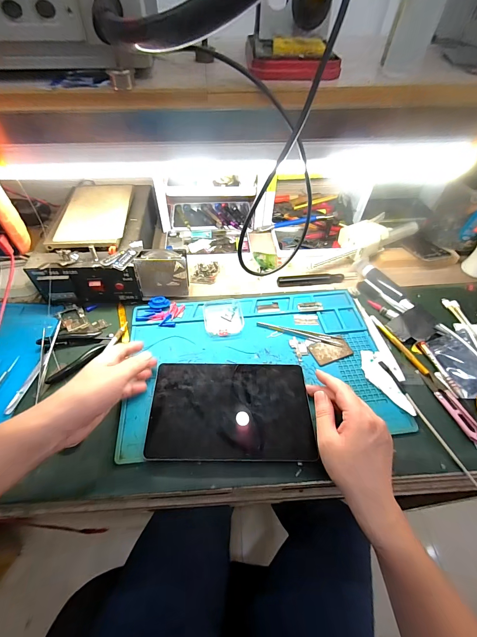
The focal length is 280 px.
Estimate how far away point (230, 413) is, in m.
0.365
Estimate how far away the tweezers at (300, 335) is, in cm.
45.0
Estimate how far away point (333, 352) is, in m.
0.432
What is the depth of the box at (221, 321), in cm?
46.9
